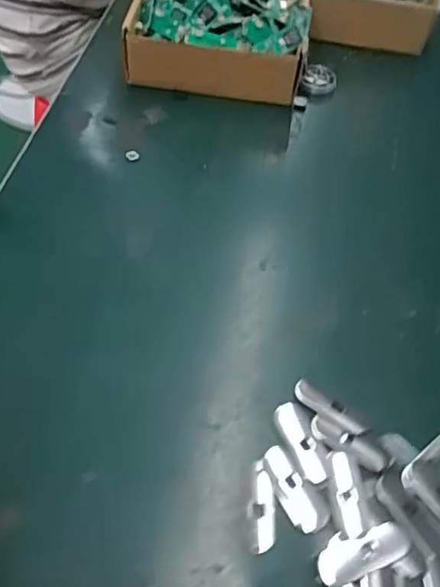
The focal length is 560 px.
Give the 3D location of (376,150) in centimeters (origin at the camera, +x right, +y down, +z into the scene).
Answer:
(13.5, -12.4, 48.4)

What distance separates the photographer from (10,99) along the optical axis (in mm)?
1554

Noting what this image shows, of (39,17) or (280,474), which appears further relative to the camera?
(39,17)

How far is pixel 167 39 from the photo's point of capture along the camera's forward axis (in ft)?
1.656

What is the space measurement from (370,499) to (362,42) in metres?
0.478

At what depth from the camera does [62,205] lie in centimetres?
45.4

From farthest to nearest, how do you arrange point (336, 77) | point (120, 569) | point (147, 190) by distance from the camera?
point (336, 77)
point (147, 190)
point (120, 569)

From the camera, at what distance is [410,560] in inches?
11.66

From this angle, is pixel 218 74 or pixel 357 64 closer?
pixel 218 74

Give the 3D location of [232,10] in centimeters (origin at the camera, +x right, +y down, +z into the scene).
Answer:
(1.1, -25.3, 49.9)

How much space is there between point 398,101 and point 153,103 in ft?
0.779

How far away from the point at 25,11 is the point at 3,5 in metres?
0.049

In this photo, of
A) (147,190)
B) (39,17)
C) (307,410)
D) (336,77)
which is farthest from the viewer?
(39,17)

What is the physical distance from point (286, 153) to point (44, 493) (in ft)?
1.130

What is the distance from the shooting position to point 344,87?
0.560m

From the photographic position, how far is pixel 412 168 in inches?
18.93

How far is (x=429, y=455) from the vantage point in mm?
335

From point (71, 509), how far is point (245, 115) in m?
0.375

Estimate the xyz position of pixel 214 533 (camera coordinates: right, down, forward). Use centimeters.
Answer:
(-0.3, 13.3, 30.5)

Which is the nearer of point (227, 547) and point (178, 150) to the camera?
point (227, 547)

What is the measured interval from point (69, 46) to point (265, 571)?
2.633 feet

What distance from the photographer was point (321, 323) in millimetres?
387

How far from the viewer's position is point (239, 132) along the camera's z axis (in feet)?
1.674
